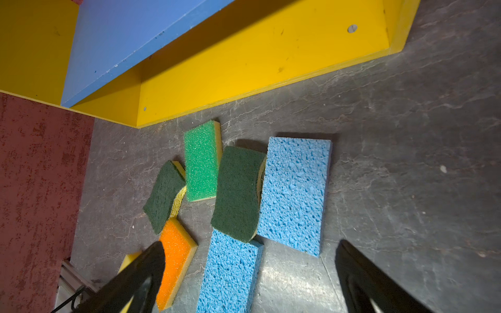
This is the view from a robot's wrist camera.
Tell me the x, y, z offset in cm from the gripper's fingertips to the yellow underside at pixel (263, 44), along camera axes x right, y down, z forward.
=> (2.5, -20.1, 17.0)
